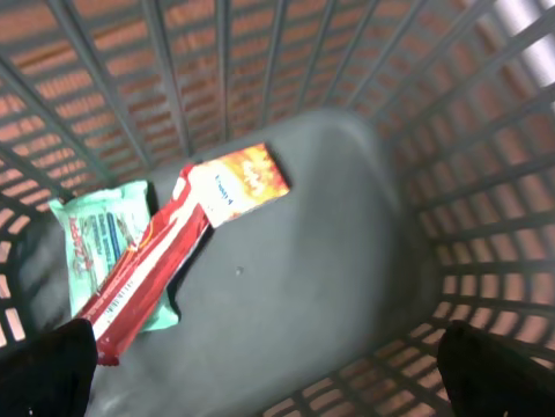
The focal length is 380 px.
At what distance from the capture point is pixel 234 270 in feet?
1.132

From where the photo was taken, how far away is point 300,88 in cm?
31.7

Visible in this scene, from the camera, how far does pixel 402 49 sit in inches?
11.37

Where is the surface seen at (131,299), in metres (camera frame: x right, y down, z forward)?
(-0.113, 0.070, 0.285)

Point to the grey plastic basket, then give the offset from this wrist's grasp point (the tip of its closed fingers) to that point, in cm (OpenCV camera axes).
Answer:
(471, 174), offset (15.3, -6.0, 19.7)

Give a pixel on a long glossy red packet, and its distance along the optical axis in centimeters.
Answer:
[142, 278], 29.0 centimeters

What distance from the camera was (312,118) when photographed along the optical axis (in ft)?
1.233

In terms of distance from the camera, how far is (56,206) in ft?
0.999

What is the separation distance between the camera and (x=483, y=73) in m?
0.250

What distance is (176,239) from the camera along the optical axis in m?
0.307

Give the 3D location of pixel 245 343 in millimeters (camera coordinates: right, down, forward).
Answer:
(-29, 120, 335)

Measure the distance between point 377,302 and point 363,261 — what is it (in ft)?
0.133

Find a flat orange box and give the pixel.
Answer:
[238,184]

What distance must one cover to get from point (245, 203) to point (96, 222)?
124 millimetres

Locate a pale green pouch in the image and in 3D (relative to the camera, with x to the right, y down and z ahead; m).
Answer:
[106, 232], at (-0.141, 0.020, 0.306)

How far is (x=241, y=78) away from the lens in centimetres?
26.1

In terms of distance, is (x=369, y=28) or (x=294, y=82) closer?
(x=369, y=28)

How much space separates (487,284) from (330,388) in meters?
0.154

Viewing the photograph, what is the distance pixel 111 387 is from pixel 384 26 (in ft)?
1.179

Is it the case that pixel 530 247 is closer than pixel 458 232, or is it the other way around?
pixel 530 247

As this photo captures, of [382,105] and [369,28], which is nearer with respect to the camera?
[369,28]
